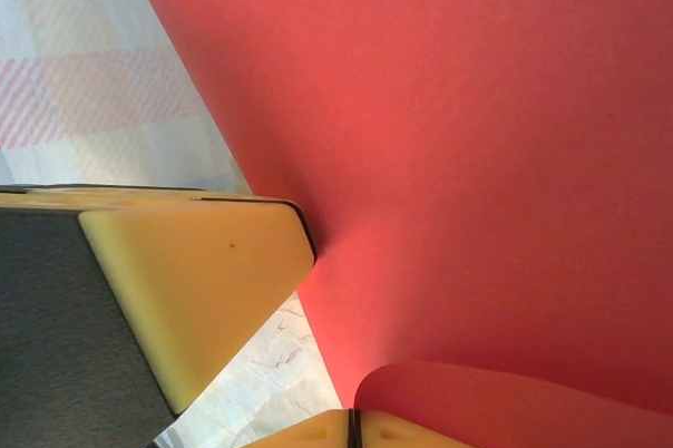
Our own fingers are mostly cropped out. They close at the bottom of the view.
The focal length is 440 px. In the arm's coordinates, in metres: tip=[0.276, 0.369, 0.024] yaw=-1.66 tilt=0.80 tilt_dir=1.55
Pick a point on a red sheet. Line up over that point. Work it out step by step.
Red sheet: pixel (493, 162)
Where the gripper would land: (379, 412)
Offset right in the picture ~ 0.018 m
Offset up in the picture ~ 0.059 m
Picture right, in the arm's axes = (cos(yaw), sin(yaw)) = (cos(-1.66), sin(-1.66)) = (-0.089, -0.996)
Picture up, in the arm's axes = (-sin(yaw), cos(yaw)) = (0.996, -0.089)
Move = offset right * picture right + offset up * picture up = 0.018 * (-0.089, -0.996) + 0.059 * (0.996, -0.089) = (0.057, -0.023) m
Goal = tip + move = (0.276, 0.369) + (0.057, -0.023) = (0.333, 0.346) m
Distance to move = sqrt(0.057**2 + (-0.023)**2) = 0.061 m
Already lined up (within 0.02 m)? 0.061 >= 0.02, so no
